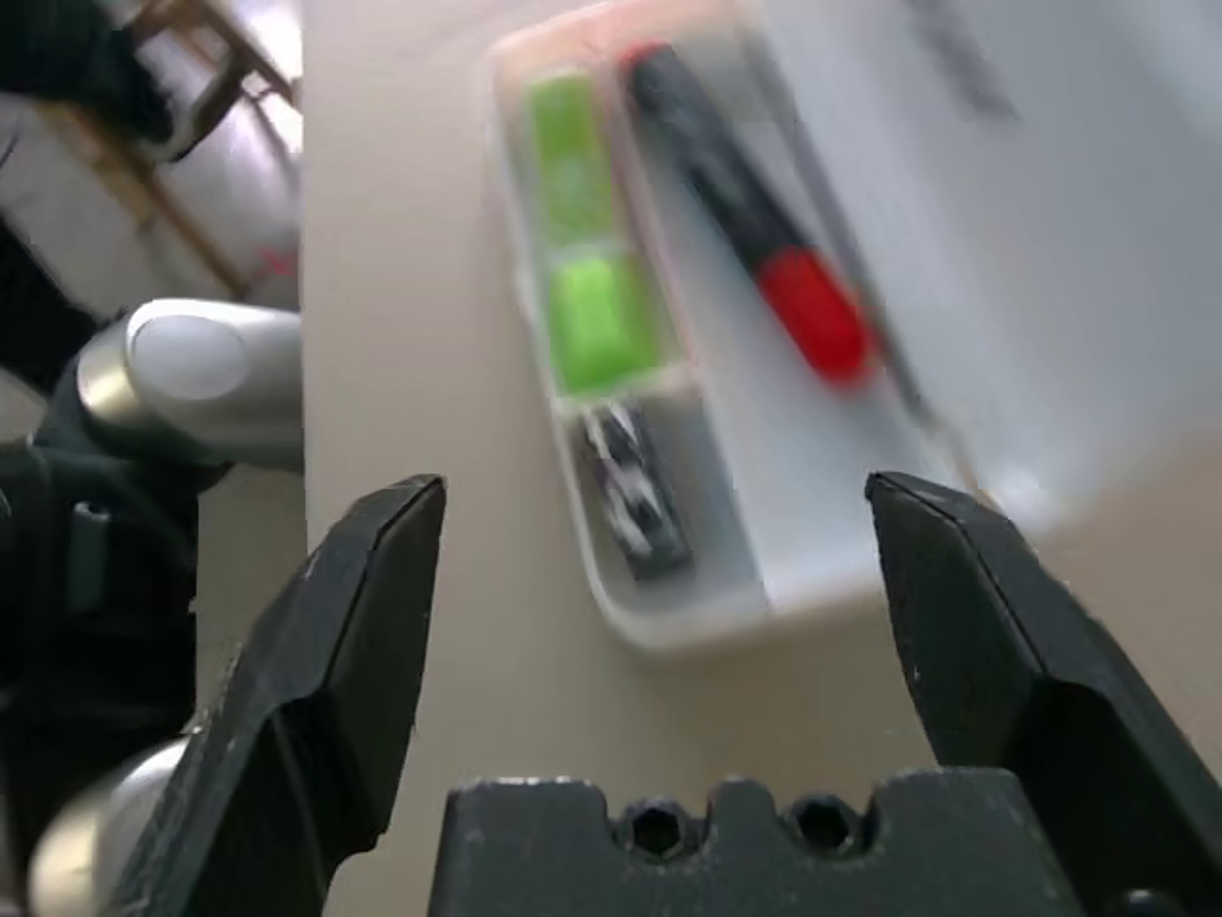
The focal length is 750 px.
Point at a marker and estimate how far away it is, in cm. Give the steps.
Location: (795, 285)
Edge pixels: (721, 232), (773, 196)
Size in the image = √((773 - 721)² + (232 - 196)²) = 63 px
Physical size ≈ 1.5 cm
Depth = focal length × physical size / size in the image = 750 × 1.5 / 63 = 17.9 cm
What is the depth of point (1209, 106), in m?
0.179
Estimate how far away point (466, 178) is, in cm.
23.4
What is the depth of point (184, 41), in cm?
112.4
